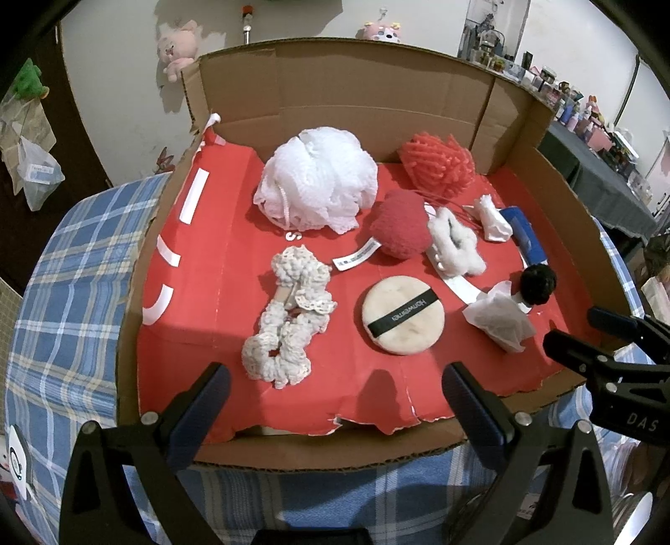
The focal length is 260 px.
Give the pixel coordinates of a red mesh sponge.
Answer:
[438, 161]

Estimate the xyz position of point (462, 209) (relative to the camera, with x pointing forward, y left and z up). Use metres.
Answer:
(0.235, -0.132, 0.084)

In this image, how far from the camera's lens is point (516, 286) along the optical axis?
19.1cm

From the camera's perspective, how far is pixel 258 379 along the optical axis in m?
0.136

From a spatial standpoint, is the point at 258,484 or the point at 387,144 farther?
the point at 387,144

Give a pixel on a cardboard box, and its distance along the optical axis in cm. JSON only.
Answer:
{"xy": [292, 452], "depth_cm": 10.5}

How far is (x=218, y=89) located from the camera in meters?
0.158

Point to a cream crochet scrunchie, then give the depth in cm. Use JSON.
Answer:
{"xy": [289, 323], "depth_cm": 14.4}

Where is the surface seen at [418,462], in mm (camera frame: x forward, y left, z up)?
(118, -48, -99)

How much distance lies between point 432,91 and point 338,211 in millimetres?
165

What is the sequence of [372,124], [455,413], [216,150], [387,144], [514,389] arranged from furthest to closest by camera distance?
[387,144] > [372,124] > [216,150] > [514,389] > [455,413]

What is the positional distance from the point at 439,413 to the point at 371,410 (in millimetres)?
43

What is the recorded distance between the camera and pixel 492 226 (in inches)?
8.12

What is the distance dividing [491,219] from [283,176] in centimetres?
19.1

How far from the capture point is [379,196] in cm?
22.9

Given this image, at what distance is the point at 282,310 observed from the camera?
5.86 inches

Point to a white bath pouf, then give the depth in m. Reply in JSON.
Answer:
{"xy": [316, 191], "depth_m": 0.163}

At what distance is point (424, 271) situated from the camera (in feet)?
0.619

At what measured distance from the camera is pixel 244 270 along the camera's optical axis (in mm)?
177

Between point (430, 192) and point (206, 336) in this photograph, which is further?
point (430, 192)

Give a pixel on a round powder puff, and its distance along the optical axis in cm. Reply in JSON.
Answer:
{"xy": [401, 320], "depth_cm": 15.4}

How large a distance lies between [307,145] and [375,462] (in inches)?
7.63
